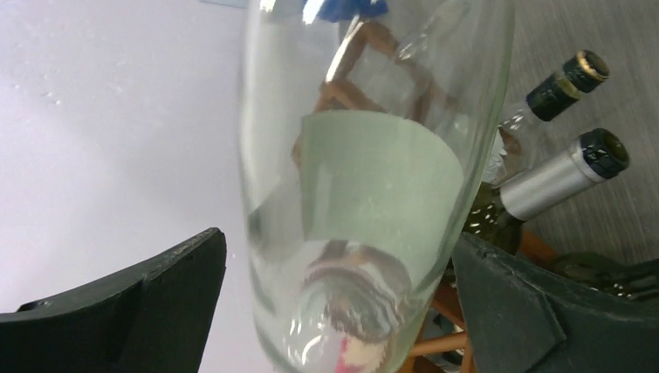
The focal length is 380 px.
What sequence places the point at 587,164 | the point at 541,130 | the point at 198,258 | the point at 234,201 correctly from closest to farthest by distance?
1. the point at 198,258
2. the point at 587,164
3. the point at 541,130
4. the point at 234,201

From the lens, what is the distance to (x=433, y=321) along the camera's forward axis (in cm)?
38.3

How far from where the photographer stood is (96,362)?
74mm

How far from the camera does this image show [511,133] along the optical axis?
1.051 feet

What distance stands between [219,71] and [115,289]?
2.139 feet

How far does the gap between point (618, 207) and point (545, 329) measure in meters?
0.33

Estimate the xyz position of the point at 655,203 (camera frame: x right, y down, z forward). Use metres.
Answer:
(0.272, 0.014, 0.300)

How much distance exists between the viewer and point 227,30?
2.312ft

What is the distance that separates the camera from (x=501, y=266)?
0.333 feet

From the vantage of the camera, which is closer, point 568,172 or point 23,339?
point 23,339

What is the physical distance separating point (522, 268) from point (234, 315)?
0.57 m

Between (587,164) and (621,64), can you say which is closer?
(587,164)

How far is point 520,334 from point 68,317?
9.6cm

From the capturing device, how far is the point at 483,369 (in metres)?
0.11

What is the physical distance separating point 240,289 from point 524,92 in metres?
0.49

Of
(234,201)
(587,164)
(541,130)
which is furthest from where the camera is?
(234,201)

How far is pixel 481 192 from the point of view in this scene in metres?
0.27

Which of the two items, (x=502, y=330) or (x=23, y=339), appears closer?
(x=23, y=339)

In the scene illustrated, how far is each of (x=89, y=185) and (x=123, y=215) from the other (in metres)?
0.06

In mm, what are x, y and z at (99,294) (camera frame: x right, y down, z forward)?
(-52, 24, 86)

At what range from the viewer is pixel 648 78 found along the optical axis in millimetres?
301

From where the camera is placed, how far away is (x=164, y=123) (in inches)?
24.35

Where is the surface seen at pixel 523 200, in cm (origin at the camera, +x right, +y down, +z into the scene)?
(12.3, 0.9, 23.4)
